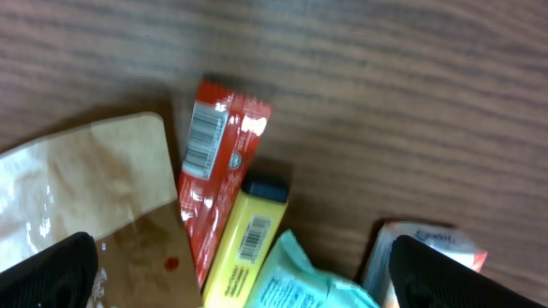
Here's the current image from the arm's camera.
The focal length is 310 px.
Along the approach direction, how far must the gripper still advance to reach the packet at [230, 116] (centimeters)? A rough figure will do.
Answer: roughly 5 centimetres
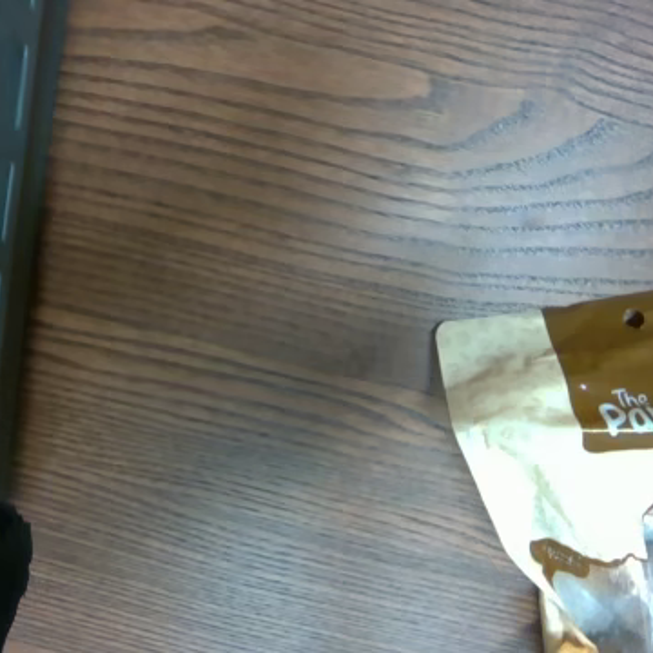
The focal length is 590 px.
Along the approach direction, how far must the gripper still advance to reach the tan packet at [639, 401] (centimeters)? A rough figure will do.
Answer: roughly 11 centimetres
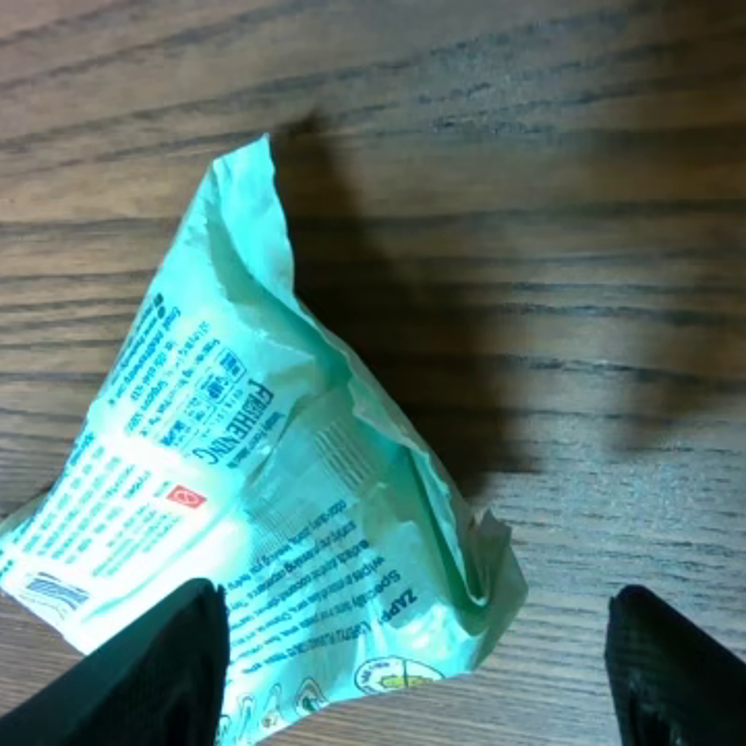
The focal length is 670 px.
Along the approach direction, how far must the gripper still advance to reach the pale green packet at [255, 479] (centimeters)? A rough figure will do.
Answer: roughly 1 centimetre
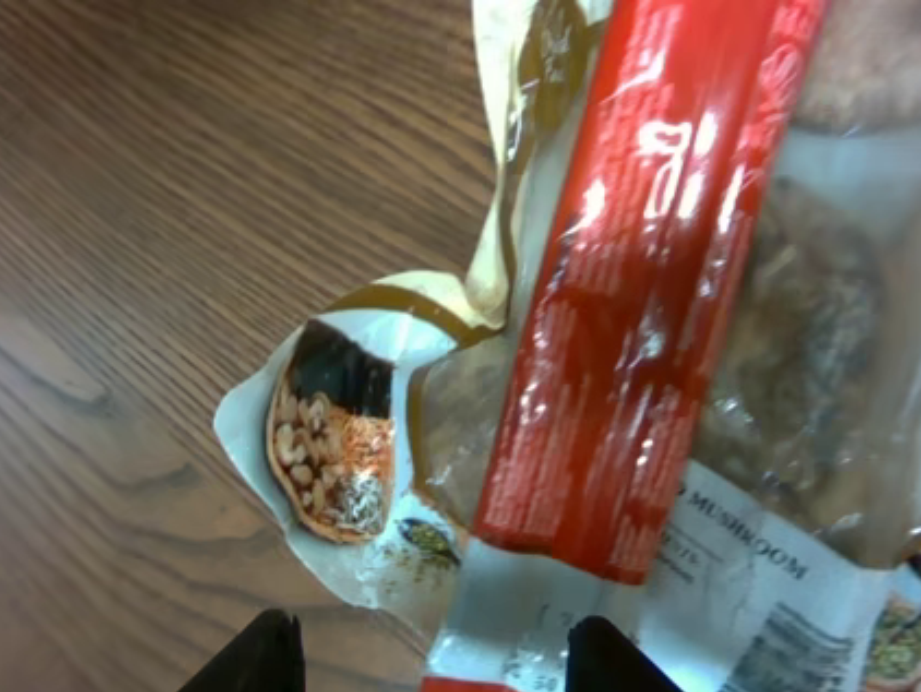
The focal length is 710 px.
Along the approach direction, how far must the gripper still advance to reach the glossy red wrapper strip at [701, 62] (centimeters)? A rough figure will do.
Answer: roughly 4 centimetres
